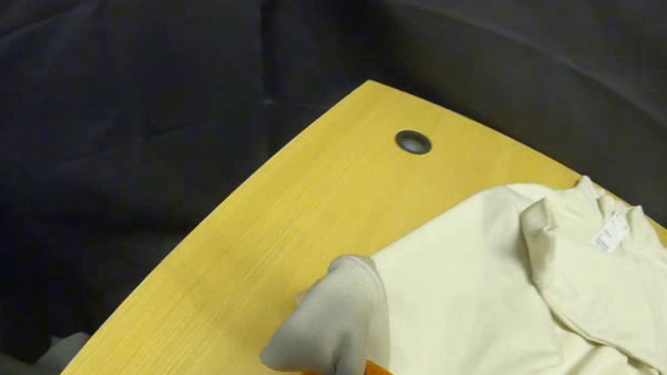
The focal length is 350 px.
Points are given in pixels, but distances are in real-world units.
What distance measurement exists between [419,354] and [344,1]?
59.1 centimetres

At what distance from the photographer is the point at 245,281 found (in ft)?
0.975

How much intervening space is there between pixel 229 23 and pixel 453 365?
2.216 ft

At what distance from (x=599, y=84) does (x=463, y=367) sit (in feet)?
1.576

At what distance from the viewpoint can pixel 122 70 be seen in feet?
1.575

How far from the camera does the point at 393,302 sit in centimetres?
28.7

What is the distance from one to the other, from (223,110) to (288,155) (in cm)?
32.3

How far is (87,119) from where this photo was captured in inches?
19.39

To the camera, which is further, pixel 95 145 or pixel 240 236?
pixel 95 145

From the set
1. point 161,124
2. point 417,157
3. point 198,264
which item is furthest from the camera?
point 161,124

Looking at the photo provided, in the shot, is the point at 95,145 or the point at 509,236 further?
the point at 95,145

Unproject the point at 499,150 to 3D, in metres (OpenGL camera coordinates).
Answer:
(0.267, 0.074, -0.502)

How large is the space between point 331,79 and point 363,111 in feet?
0.485

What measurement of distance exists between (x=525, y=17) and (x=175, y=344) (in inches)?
24.47

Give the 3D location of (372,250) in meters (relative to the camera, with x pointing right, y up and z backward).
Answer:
(0.040, -0.073, -0.337)

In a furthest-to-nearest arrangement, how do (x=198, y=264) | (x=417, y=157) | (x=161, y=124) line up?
(x=161, y=124), (x=417, y=157), (x=198, y=264)

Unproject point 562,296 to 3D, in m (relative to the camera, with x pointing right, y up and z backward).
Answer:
(0.257, -0.130, -0.299)

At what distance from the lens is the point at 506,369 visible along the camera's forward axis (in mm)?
222

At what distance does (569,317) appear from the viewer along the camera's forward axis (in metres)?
0.272

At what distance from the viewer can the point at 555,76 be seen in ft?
1.348

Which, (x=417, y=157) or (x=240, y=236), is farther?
(x=417, y=157)

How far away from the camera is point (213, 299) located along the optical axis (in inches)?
10.98

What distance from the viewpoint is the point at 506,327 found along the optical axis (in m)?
0.253
